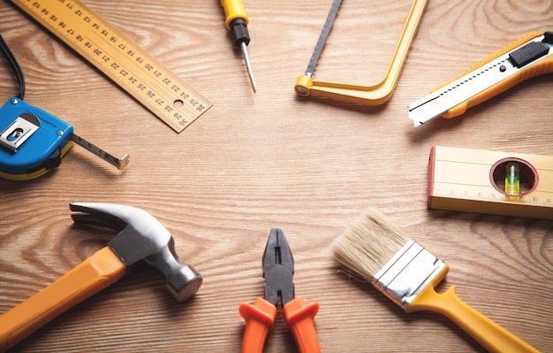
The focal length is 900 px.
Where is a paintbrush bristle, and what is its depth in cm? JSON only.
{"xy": [368, 244], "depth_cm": 67.9}
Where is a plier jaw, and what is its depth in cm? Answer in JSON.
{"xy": [278, 269], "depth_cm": 65.8}
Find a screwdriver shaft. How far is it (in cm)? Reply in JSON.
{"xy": [248, 66], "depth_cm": 76.2}
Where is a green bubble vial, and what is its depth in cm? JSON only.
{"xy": [512, 179], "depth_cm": 70.6}
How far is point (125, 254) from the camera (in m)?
0.665
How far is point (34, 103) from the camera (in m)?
0.756
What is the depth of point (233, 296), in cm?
67.6
